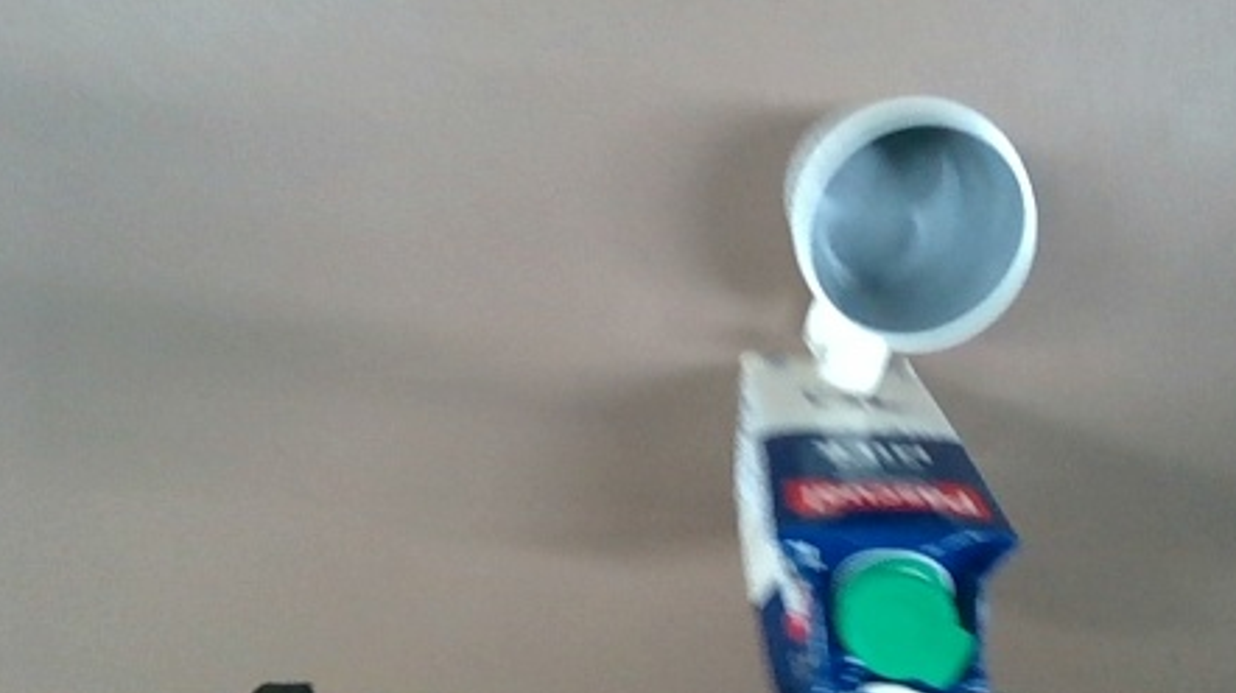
Check whether the green cap seen at (899, 624) measures more than 2 centimetres from side to side.
yep
